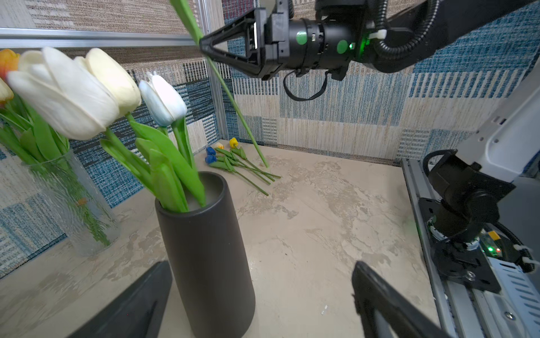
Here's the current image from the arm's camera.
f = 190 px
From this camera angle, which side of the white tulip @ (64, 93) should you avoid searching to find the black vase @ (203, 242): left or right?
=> left
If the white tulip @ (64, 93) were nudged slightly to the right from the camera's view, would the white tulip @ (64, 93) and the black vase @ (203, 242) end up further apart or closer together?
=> closer together
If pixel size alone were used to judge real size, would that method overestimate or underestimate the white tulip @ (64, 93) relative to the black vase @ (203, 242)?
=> overestimate
